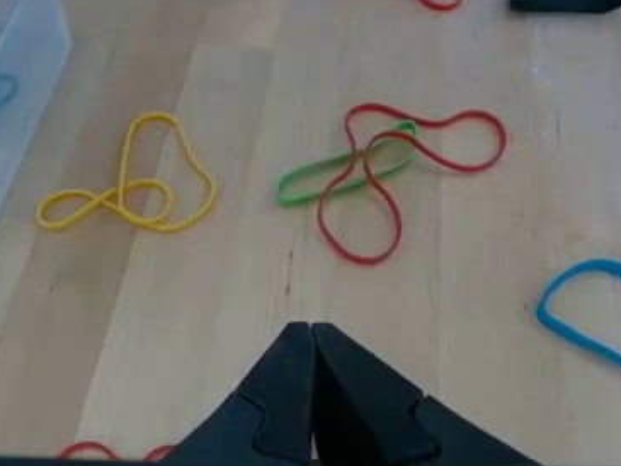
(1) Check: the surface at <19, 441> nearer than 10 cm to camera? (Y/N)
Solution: N
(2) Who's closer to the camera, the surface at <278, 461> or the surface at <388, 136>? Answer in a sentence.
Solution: Measured from the camera, the closer of the surface at <278, 461> and the surface at <388, 136> is the surface at <278, 461>.
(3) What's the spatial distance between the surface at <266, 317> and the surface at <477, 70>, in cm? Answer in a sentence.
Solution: Going straight from the surface at <266, 317> to the surface at <477, 70> covers 18.5 cm.
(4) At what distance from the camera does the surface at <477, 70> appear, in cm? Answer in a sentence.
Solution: The estimated depth of the surface at <477, 70> from the camera is 31.7 cm.
